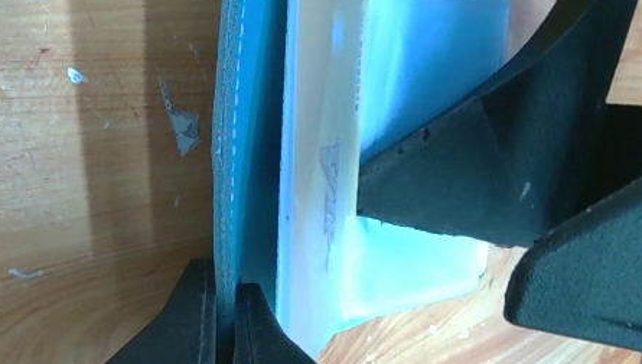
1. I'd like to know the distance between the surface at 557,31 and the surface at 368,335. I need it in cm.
Around 11.0 centimeters, point to point.
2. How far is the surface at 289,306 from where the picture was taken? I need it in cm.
About 13.9 centimeters from the camera.
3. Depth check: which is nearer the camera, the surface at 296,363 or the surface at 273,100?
The surface at 296,363 is nearer.
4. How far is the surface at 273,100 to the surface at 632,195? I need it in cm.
The distance is about 6.4 centimeters.
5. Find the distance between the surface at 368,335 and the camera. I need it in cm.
It's 20.8 centimeters away.
